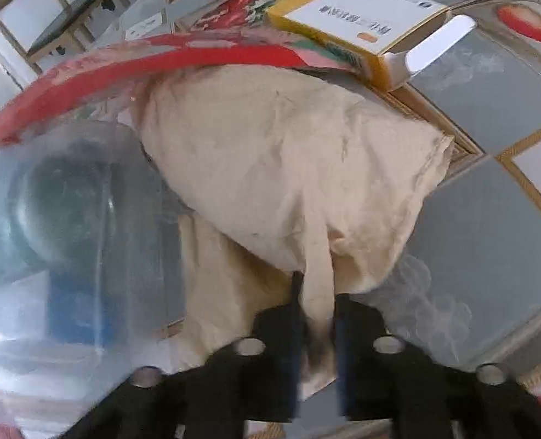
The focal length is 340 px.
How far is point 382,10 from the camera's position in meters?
0.173

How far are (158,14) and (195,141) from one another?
36.0 centimetres

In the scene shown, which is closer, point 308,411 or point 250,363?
point 250,363

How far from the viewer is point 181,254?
0.561ft

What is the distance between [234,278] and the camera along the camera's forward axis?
142 millimetres

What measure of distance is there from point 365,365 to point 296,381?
0.056ft

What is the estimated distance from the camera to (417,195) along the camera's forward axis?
0.110 metres

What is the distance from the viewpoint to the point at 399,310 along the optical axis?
122 millimetres

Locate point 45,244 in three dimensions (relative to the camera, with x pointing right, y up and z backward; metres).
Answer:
(-0.118, -0.014, -0.146)

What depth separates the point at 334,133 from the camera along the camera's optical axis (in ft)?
0.378

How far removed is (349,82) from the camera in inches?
7.46

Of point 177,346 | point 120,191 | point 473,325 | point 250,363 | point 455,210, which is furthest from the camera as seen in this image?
point 120,191

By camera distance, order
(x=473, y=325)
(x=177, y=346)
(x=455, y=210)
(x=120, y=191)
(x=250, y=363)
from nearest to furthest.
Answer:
1. (x=250, y=363)
2. (x=473, y=325)
3. (x=455, y=210)
4. (x=177, y=346)
5. (x=120, y=191)

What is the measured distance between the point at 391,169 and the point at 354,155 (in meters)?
0.014

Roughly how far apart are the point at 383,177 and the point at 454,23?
12.9cm

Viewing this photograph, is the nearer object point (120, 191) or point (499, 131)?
point (499, 131)

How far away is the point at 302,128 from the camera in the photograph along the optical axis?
4.62 inches

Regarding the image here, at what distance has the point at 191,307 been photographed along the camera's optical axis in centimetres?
15.4

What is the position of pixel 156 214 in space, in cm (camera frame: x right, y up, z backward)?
(-6.9, 0.2, -19.5)

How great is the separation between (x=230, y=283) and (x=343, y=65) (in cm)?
13.5

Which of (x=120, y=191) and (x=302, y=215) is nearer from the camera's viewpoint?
(x=302, y=215)

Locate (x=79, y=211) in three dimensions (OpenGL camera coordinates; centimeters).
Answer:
(-11.2, 0.3, -17.4)

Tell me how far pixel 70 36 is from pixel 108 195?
3.944 ft
